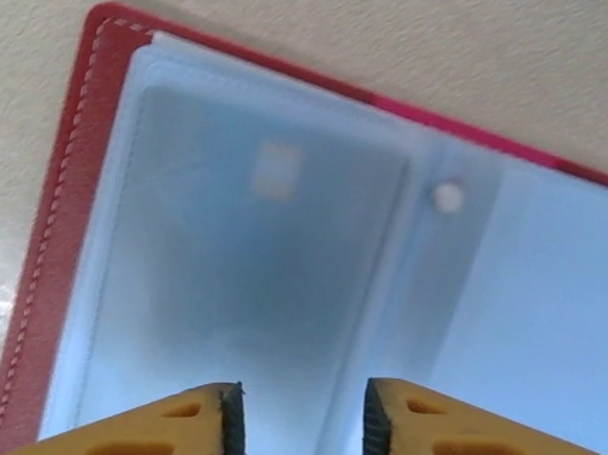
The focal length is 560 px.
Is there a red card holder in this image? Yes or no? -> Yes.
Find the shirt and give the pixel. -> Can't see any shirt.
